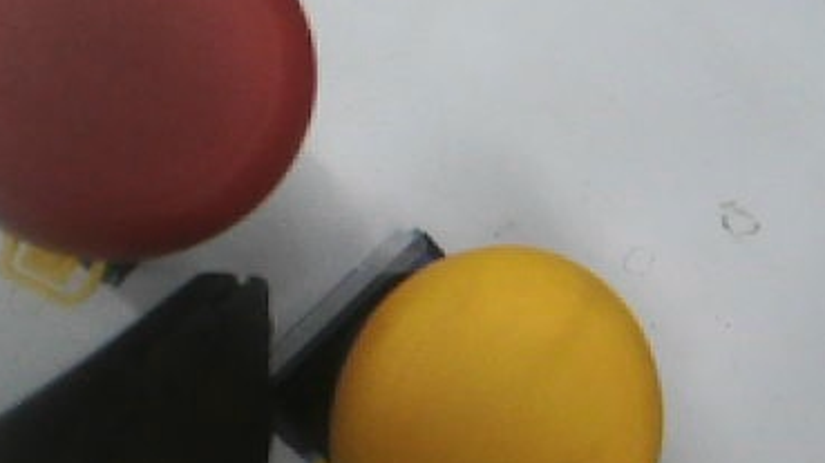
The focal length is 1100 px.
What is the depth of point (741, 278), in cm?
21.9
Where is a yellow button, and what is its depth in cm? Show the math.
Position in the image: (497, 417)
Endpoints: (332, 427), (660, 427)
Span in pixels = 660 − 332 = 328 px
True span ≈ 3.8 cm
Depth = focal length × true span ÷ span in pixels = 1100 × 3.8 ÷ 328 = 12.7 cm
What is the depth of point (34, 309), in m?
0.174
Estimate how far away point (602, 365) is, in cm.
12.6
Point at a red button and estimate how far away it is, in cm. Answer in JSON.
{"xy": [115, 63], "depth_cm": 11.3}
